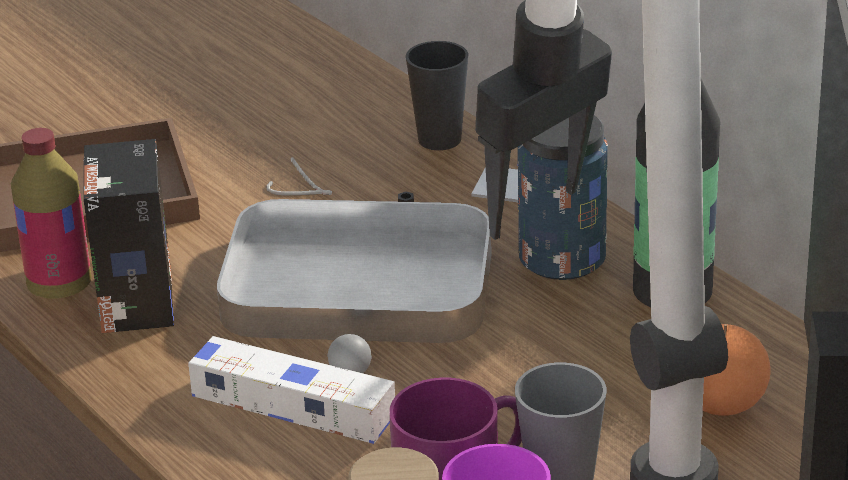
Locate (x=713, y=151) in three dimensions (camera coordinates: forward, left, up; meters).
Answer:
(2.003, -0.263, 0.080)

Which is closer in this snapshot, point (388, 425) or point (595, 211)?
point (388, 425)

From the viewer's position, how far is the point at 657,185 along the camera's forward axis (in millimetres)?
1693

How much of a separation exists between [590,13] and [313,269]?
1.518ft

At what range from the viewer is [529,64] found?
187.5cm

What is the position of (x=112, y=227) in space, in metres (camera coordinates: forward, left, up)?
(2.021, 0.286, 0.011)

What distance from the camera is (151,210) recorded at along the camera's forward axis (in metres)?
2.016

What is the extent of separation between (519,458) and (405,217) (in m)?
0.483

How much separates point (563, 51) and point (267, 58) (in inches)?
29.02

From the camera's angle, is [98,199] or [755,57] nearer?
[98,199]

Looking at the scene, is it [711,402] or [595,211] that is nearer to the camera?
[711,402]

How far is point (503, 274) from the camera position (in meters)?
2.144

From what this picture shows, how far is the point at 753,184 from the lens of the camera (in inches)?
89.21

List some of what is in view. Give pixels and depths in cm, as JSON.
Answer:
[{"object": "cup", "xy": [438, 92], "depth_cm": 230.1}, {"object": "tray", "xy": [356, 271], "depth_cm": 215.2}]

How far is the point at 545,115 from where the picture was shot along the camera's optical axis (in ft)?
6.262

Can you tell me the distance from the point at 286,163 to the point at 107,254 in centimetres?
34.6

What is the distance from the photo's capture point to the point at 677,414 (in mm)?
1785

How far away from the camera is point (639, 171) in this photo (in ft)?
6.648
